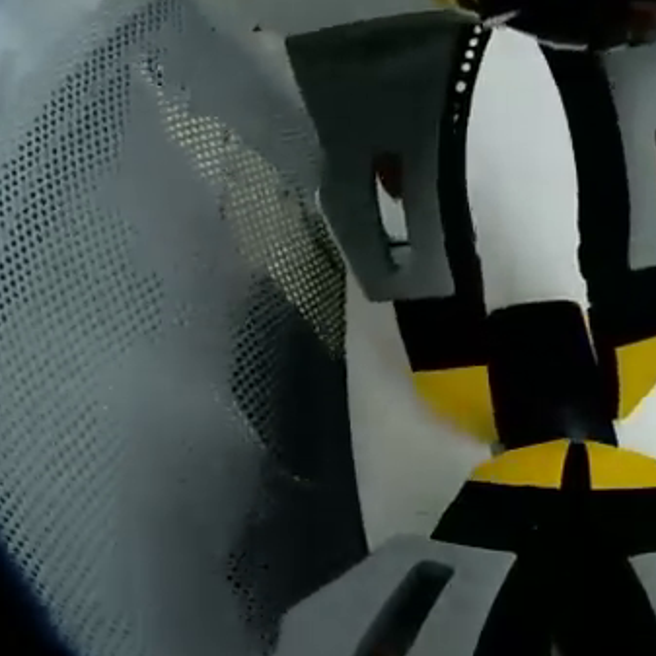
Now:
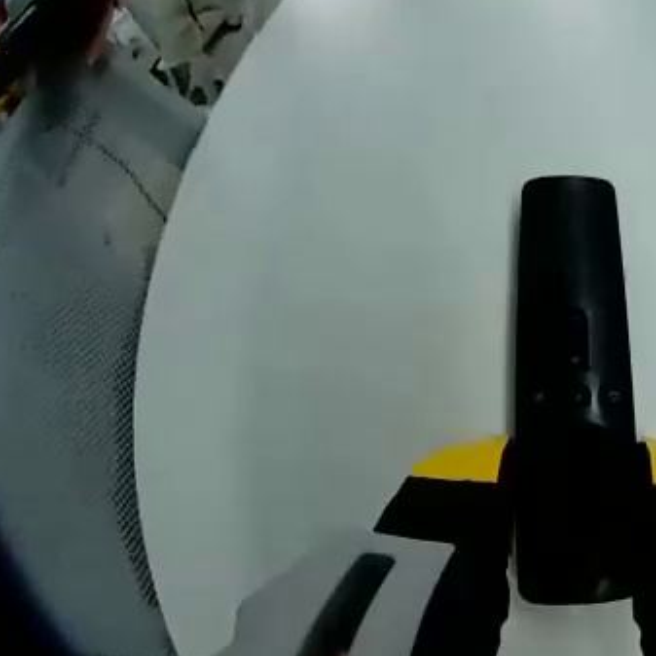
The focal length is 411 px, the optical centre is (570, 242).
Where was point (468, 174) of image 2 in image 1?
out of view
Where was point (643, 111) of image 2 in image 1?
out of view
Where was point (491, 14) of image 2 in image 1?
out of view
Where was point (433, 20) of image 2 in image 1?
hidden
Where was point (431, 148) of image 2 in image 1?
out of view
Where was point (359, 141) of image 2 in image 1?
out of view
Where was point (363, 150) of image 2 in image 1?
out of view
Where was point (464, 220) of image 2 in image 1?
out of view
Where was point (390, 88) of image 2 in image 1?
out of view
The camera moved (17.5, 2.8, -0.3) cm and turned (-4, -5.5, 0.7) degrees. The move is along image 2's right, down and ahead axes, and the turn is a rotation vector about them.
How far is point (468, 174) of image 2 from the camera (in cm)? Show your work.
Same point in image 1: out of view, so can't triangulate
Depth ~ 17.9 cm
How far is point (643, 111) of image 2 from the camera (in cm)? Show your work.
Same point in image 1: out of view, so can't triangulate
Depth ~ 20.0 cm
